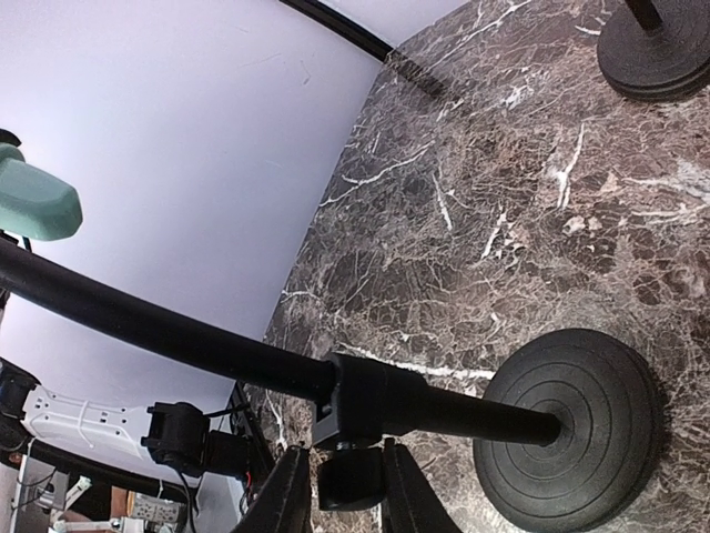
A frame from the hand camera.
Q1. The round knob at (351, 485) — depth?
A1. About 3.2 inches

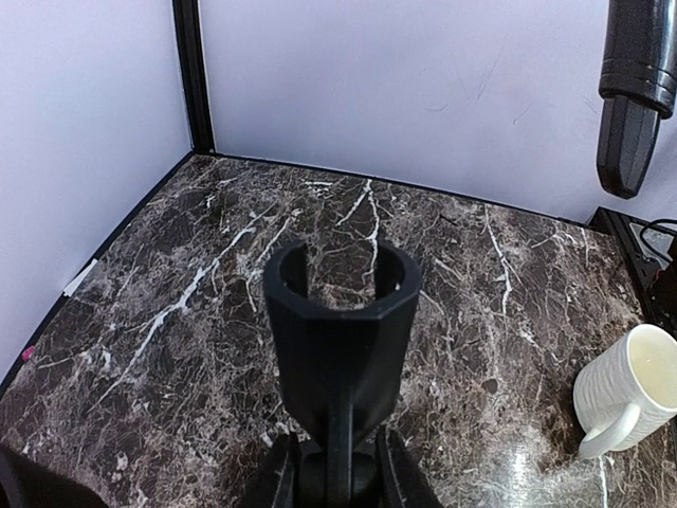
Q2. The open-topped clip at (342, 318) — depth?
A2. About 2.6 inches

